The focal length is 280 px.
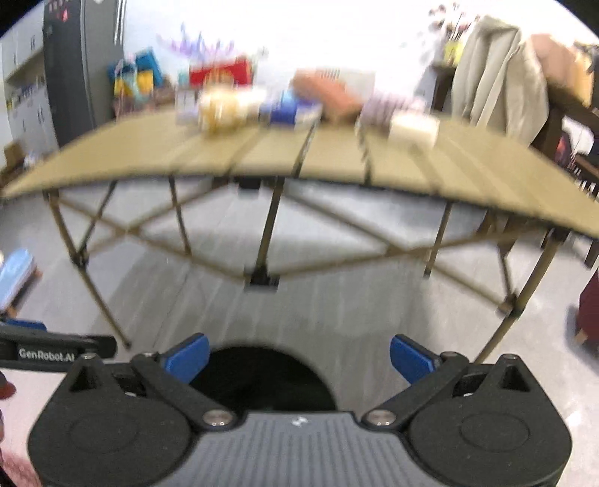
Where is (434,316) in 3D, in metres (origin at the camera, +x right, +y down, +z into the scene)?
(0.389, 0.134, 0.740)

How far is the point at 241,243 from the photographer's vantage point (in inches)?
39.05

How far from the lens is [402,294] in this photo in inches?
31.70

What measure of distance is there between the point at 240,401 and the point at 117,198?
4.905ft

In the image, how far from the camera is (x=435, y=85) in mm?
1614

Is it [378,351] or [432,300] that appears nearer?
[378,351]

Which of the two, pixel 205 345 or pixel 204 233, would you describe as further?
pixel 204 233

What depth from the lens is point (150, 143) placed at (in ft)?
1.08

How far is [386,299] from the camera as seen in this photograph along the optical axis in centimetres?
79.1

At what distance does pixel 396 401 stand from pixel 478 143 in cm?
50.4

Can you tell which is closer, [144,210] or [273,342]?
[273,342]

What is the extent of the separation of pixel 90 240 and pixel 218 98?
1.15m

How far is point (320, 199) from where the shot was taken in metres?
1.25

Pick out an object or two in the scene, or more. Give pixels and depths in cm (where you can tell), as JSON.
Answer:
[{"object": "beige coat", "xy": [494, 74], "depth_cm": 62.0}, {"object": "dark fridge", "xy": [78, 67]}, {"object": "white box", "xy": [413, 129], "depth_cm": 28.9}, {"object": "yellow packet", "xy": [216, 106], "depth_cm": 29.9}, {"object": "blue pack", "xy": [284, 108], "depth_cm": 33.1}]

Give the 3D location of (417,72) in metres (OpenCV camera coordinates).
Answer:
(0.891, -1.511, 1.588)

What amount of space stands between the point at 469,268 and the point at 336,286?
20.66 inches

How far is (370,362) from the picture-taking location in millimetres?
641

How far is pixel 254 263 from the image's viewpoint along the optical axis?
0.91 metres
